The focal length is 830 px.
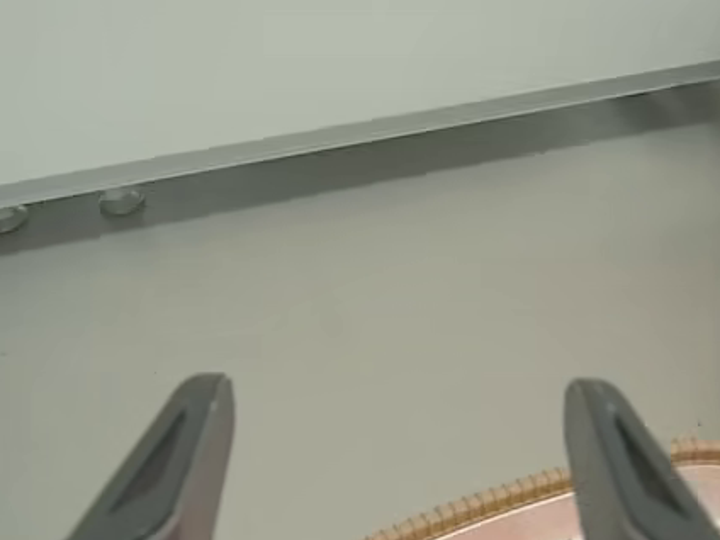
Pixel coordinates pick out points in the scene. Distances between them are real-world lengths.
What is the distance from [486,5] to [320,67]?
134mm

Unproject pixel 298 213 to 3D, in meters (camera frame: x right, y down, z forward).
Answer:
(-0.053, -0.049, 0.741)

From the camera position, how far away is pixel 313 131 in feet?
2.23

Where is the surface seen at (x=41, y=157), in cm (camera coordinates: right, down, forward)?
(-23.4, -8.2, 62.9)

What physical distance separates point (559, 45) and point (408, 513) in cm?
40.4

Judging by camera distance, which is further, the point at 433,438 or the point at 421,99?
the point at 421,99

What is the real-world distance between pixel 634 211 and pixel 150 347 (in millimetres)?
431

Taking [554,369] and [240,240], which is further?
[240,240]

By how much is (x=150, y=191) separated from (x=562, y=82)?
1.215 ft

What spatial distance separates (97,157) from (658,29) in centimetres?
46.4

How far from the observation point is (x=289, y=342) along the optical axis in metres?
0.63

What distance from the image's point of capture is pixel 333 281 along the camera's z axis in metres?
0.68

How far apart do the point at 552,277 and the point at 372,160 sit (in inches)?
8.47

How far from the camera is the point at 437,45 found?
66.7 centimetres

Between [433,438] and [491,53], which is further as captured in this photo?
[491,53]

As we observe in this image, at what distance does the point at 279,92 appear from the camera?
65.3 centimetres

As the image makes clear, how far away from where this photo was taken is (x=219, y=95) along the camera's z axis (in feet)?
2.10

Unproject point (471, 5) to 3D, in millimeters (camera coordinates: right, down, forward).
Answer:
(84, -195, 653)

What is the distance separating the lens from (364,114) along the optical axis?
68.6 cm

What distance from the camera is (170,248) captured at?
70.7 centimetres

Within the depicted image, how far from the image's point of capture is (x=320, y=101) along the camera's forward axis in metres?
0.67
